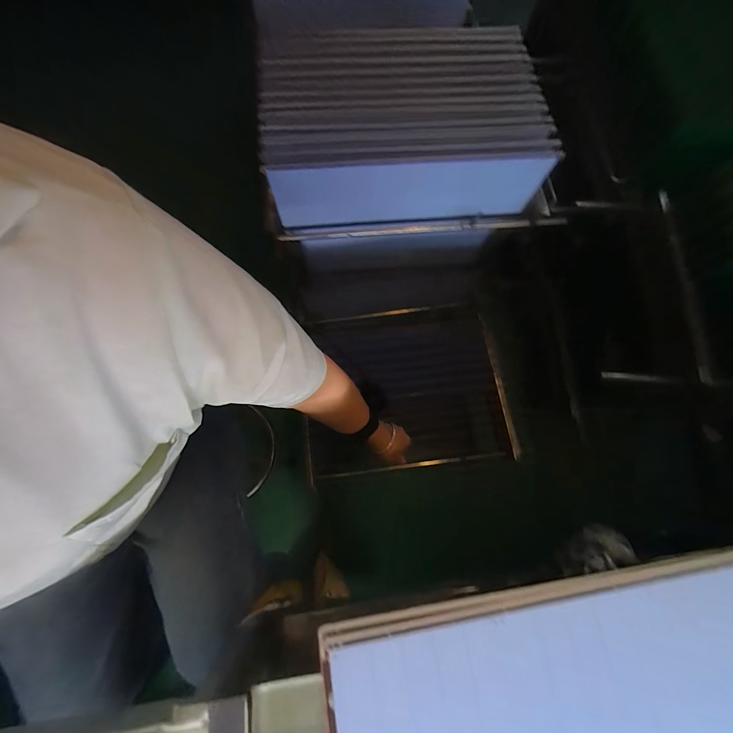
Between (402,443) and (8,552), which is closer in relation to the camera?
(8,552)

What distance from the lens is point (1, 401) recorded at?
141 millimetres

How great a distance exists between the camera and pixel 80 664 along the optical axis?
0.40 meters

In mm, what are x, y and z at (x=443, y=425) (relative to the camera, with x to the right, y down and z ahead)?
(184, 142, 747)

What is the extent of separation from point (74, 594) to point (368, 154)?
0.79 m

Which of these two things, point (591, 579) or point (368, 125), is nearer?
point (591, 579)

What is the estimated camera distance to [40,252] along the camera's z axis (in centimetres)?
12.1

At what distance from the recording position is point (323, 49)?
1.941 feet

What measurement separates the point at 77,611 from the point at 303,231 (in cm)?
70.6

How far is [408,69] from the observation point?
23.69 inches

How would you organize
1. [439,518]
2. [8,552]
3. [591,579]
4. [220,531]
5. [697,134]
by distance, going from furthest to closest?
[439,518], [697,134], [220,531], [591,579], [8,552]

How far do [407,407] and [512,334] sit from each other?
47.7 centimetres

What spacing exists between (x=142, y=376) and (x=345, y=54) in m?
0.73

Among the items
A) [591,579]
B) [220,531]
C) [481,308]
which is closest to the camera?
[591,579]

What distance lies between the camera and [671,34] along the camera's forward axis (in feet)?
1.73

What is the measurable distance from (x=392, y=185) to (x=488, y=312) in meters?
0.54

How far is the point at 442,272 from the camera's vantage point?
2.913 ft

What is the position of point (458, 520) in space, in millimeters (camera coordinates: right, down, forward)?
(250, 417, 844)

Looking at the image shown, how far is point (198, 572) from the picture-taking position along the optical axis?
1.351ft

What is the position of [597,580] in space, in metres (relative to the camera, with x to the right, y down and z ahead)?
(0.203, 0.188, 0.272)

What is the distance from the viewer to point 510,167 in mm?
556

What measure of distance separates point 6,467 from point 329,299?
85.8 cm

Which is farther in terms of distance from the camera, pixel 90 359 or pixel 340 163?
pixel 340 163
